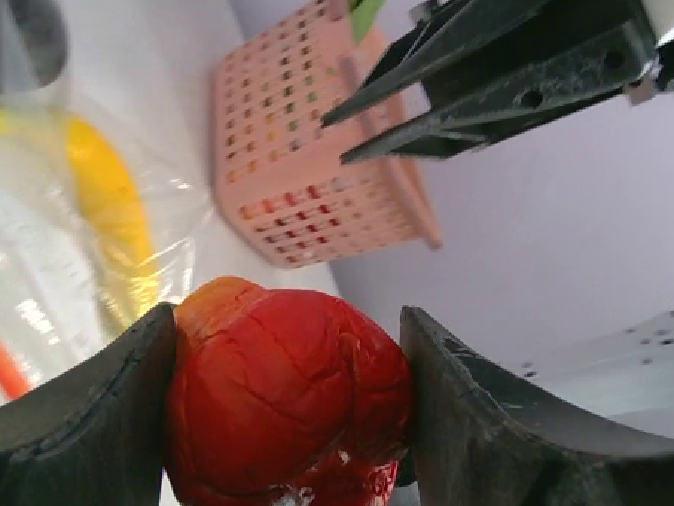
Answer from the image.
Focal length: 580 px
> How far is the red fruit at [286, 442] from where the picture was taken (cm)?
10.7 cm
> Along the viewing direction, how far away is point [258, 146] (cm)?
52.8 cm
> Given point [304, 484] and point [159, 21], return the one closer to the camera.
point [304, 484]
